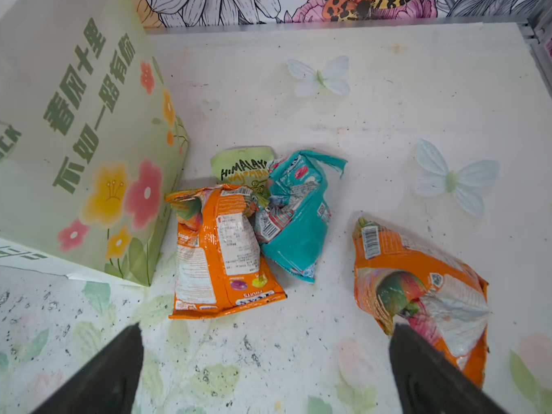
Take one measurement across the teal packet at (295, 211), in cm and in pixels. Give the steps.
Actual span: about 7.2 cm
Edges: (268, 204), (329, 221)
Span in pixels = sqrt((329 - 268)^2 + (221 - 204)^2) = 63 px
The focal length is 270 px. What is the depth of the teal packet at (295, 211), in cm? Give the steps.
Depth = focal length * actual span / span in pixels = 270 * 7.2 / 63 = 30.9 cm
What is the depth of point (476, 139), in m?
0.382
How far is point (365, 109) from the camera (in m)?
0.418
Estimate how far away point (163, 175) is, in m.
0.315
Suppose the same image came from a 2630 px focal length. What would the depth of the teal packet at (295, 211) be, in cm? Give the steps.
Depth = focal length * actual span / span in pixels = 2630 * 7.2 / 63 = 300.6 cm
